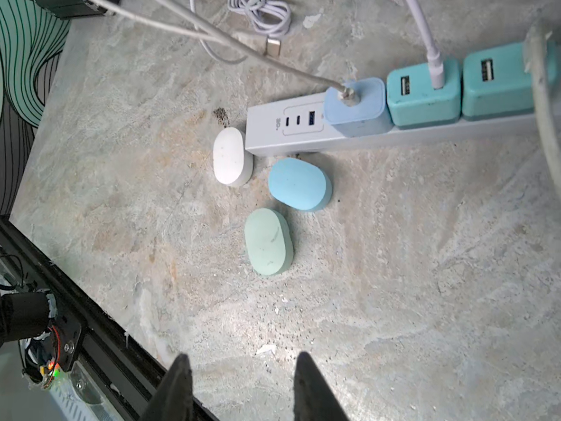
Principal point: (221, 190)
Q: x, y, z in cm of the pale blue charger relative to the camera (x right, y down, z forward)?
A: (8.4, -4.8, 22.5)
Q: Vector, fingertips to the power strip, camera axes x right, y down, z forward, cm.
A: (14.0, -8.7, 15.9)
